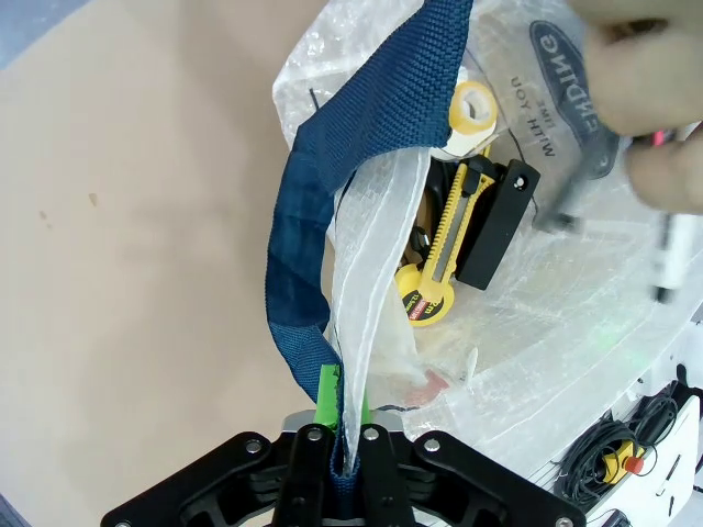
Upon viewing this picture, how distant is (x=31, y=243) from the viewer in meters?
0.30

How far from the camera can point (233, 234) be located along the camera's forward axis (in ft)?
1.19

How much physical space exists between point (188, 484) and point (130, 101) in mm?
370

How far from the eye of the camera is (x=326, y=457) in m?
0.09

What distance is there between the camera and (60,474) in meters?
0.34

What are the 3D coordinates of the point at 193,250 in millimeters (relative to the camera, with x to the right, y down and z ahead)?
(-157, -32, 354)

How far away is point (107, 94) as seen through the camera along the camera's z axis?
11.90 inches

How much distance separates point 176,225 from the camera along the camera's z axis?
13.60 inches

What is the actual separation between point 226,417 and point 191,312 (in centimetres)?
11.8

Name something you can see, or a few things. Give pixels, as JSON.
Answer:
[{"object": "tape roll", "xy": [472, 110]}, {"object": "yellow utility knife", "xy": [445, 247]}, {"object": "black box", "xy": [494, 220]}]

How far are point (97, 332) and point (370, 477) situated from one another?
0.37 metres

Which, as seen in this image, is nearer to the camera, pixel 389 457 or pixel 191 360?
pixel 389 457

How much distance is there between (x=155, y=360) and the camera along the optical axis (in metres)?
0.36

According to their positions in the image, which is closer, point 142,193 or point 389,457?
point 389,457

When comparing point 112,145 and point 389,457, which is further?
point 112,145

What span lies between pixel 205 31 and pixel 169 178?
154 millimetres

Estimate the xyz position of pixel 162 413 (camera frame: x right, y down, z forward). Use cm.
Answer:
(-20.7, 13.6, 36.7)

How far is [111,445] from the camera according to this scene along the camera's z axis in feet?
1.16
